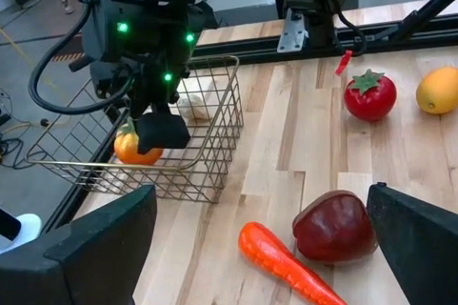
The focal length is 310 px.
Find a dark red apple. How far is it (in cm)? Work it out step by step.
Position in the image: (333, 233)
Edges: (319, 197), (344, 261)
Size in the image = √((344 − 319)² + (261 − 197)²) = 69 px
True size ≈ 6.7 cm
Distance from the camera = focal length × true size ÷ size in the image = 310 × 6.7 ÷ 69 = 30.1 cm
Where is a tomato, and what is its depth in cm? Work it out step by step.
Position in the image: (369, 96)
Edges: (352, 80), (389, 112)
Size in the image = √((389 − 352)² + (112 − 80)²) = 49 px
True size ≈ 6.9 cm
Distance from the camera = focal length × true size ÷ size in the image = 310 × 6.9 ÷ 49 = 43.7 cm
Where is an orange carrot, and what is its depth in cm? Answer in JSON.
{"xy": [264, 249], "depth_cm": 34.0}
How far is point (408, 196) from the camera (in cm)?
9.4
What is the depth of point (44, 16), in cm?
455.6
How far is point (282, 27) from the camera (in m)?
0.713
